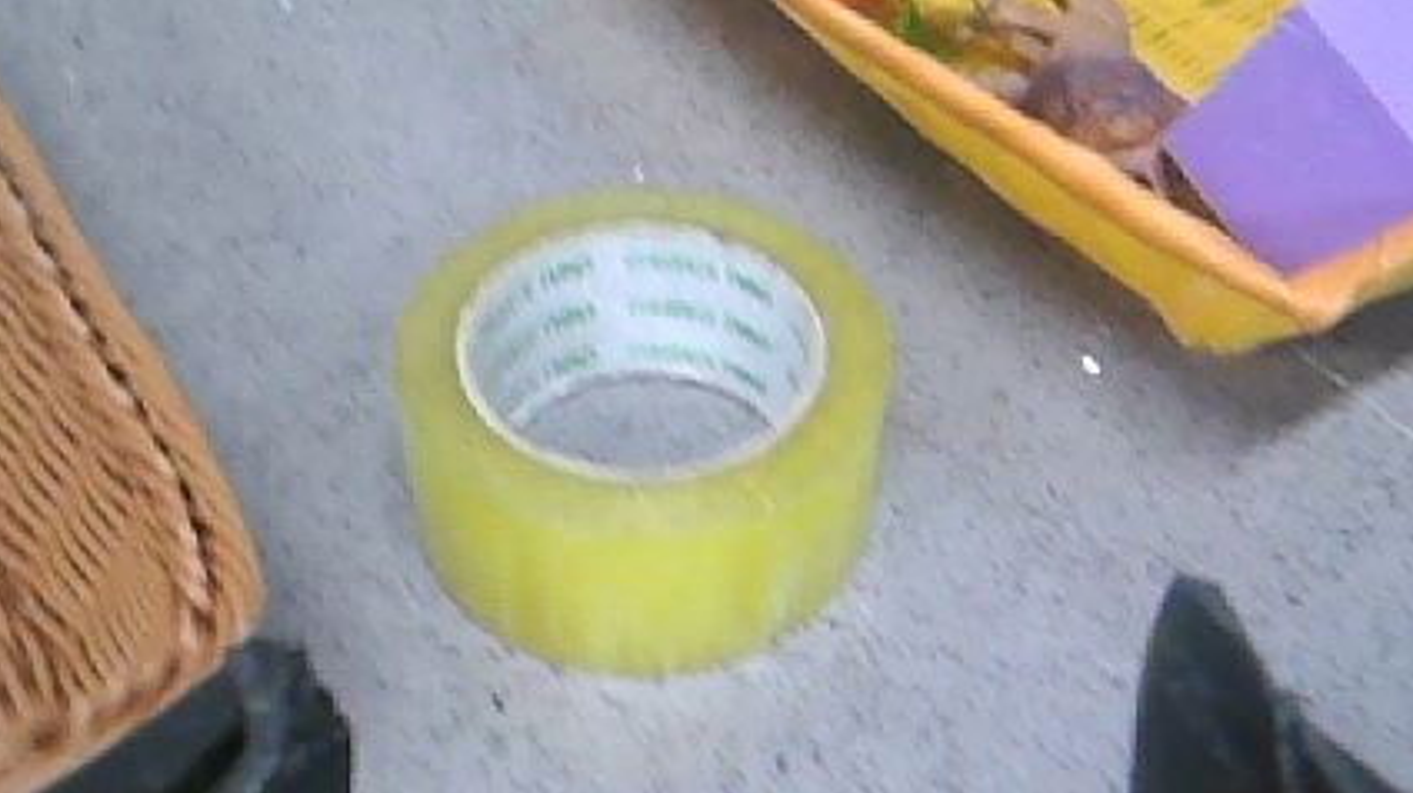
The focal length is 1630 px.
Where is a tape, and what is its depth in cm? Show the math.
Pixel: (611, 568)
Edge pixels: (408, 433), (881, 433)
Apparent size = 881 - 408 = 473 px
Actual size ~ 10.0 cm
Distance = focal length * actual size / apparent size = 1630 * 10.0 / 473 = 34.5 cm
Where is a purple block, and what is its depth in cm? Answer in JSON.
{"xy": [1388, 94], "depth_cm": 39.4}
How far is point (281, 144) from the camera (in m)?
0.486
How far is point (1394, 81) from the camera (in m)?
0.398
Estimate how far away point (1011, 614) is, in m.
0.375
